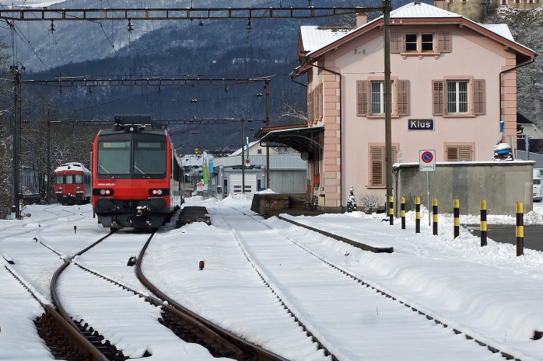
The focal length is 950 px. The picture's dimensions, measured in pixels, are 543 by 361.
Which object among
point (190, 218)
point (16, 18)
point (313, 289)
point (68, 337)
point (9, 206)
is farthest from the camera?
point (9, 206)

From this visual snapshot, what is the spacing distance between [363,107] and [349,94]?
2.97ft

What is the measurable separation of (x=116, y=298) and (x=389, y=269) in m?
4.77

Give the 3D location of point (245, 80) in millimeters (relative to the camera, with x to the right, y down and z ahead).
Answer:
(-1273, -4924, 46761)

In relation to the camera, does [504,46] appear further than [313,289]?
Yes

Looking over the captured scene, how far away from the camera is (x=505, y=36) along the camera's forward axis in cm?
4574

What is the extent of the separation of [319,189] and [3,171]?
1883 cm

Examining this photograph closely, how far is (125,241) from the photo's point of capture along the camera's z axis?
2696 centimetres

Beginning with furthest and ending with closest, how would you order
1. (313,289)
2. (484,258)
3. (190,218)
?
(190,218) → (484,258) → (313,289)

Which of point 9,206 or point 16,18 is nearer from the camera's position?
point 16,18

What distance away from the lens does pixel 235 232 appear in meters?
30.0

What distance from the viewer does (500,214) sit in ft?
100.0

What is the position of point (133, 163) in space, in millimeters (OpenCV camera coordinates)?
(-4462, -555, 30964)

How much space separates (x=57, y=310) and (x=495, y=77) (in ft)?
117

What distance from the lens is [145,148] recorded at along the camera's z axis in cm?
3133

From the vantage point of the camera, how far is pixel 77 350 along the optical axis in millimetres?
9698

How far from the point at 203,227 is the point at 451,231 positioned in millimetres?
10053

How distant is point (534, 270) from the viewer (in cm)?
1461

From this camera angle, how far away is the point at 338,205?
1765 inches

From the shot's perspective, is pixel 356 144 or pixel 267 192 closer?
pixel 356 144

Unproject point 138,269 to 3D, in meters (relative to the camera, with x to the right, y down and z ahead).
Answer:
(-2.42, 1.61, 17.39)

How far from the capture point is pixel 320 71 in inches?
1876

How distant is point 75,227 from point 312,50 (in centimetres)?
2173
